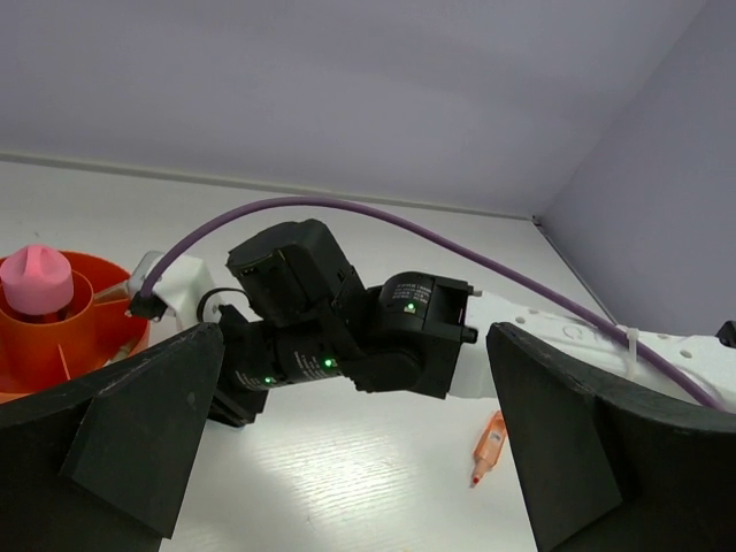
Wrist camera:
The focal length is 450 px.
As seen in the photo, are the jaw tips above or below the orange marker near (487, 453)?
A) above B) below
A)
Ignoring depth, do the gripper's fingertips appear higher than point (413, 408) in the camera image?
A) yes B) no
A)
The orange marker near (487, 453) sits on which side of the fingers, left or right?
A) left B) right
B)
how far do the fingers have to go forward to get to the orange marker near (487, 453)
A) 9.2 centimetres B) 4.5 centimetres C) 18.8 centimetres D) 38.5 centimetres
A)
